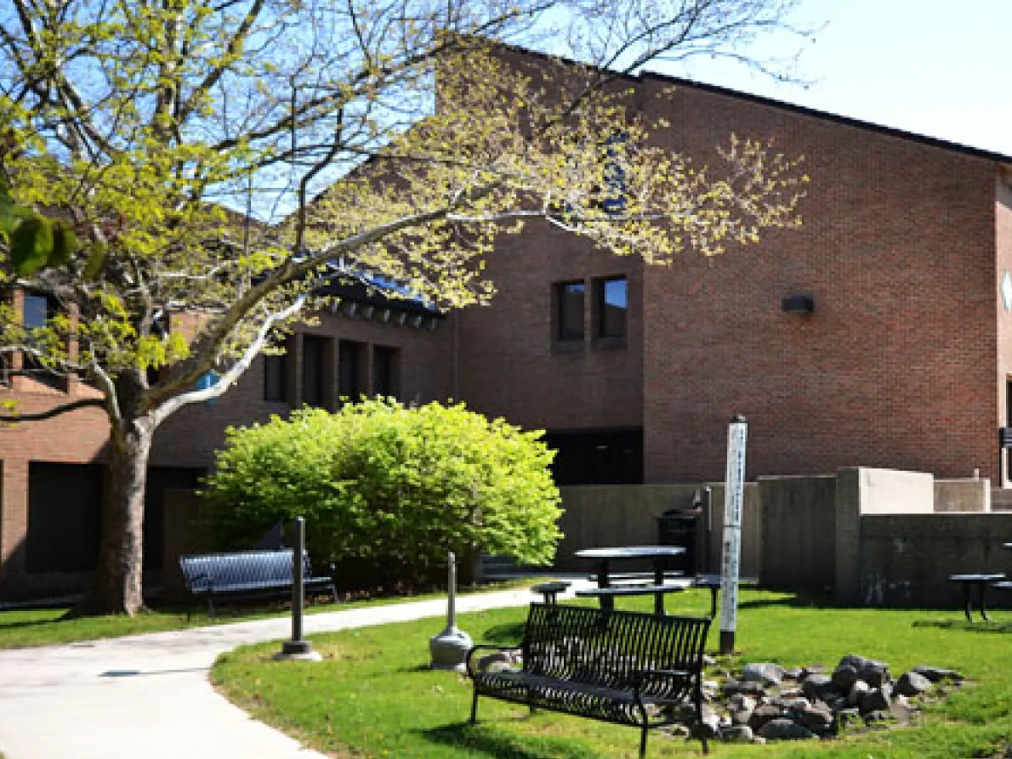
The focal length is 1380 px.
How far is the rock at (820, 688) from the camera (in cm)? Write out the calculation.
Edge pixels: (801, 685), (839, 691)
Physical span ≈ 30.7 cm
Span in pixels = √((839 − 801)² + (691 − 685)²) = 38 px
Distance = focal length × physical span ÷ span in pixels = 1380 × 30.7 ÷ 38 = 1114.9 cm
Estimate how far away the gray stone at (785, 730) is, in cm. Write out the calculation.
Edge pixels: (757, 732), (812, 733)
Physical span ≈ 38.8 cm
Span in pixels = √((812 − 757)² + (733 − 732)²) = 55 px
Distance = focal length × physical span ÷ span in pixels = 1380 × 38.8 ÷ 55 = 973.5 cm
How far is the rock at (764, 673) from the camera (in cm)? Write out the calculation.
Edge pixels: (739, 672), (784, 674)
Physical span ≈ 37.1 cm
Span in pixels = √((784 − 739)² + (674 − 672)²) = 45 px
Distance = focal length × physical span ÷ span in pixels = 1380 × 37.1 ÷ 45 = 1137.7 cm
